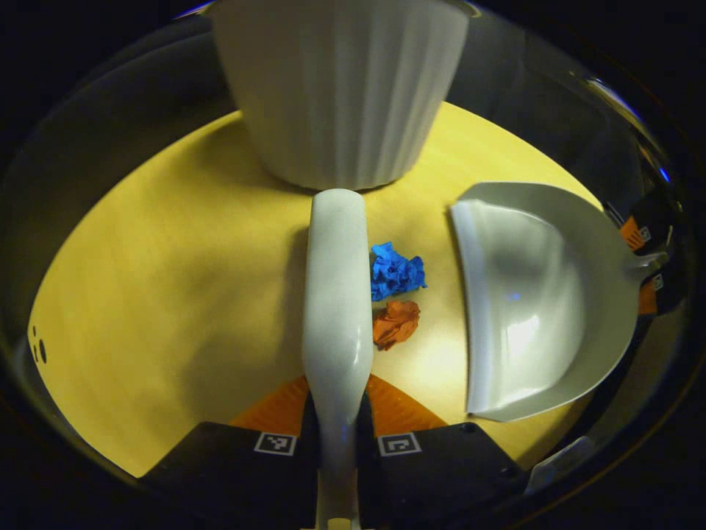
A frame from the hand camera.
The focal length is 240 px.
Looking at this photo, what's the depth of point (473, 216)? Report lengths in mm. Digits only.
196
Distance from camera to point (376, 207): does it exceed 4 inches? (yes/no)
yes
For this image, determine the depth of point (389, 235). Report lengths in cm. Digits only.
18.3
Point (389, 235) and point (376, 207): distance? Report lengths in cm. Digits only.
3.1
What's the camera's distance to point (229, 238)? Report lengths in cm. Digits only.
17.4
